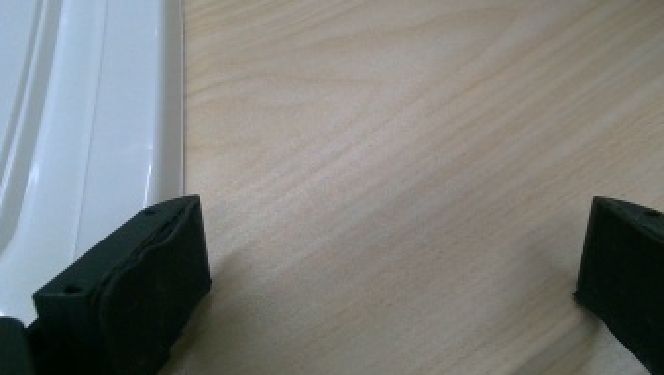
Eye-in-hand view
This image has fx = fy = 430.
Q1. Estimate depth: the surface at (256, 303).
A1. Approx. 0.104 m

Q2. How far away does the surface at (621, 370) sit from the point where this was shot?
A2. Approx. 0.091 m

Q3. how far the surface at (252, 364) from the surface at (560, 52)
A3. Approx. 0.131 m

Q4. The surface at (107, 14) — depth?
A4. Approx. 0.147 m

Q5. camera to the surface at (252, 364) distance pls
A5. Approx. 0.097 m

